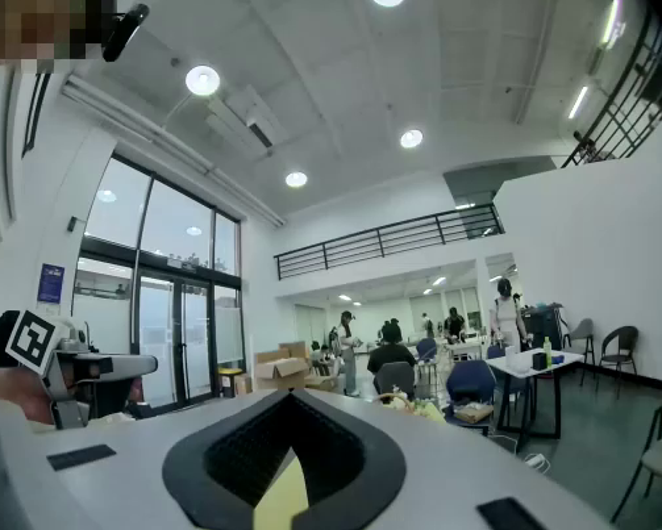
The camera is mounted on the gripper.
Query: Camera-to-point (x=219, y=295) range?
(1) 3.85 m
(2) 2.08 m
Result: (1) 3.85 m
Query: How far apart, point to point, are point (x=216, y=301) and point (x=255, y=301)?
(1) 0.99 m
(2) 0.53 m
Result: (1) 0.99 m
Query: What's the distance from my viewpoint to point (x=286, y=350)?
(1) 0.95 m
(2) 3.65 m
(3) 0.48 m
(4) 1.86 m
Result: (2) 3.65 m
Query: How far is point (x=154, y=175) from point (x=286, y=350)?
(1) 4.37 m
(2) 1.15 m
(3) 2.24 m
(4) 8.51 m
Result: (1) 4.37 m
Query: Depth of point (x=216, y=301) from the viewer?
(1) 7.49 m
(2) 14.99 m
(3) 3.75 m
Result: (3) 3.75 m
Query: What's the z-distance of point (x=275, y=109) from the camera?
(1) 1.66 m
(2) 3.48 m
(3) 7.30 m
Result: (2) 3.48 m
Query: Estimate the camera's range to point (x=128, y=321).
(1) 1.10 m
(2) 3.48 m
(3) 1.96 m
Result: (3) 1.96 m
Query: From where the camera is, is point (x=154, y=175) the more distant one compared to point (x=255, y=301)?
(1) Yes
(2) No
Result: (2) No
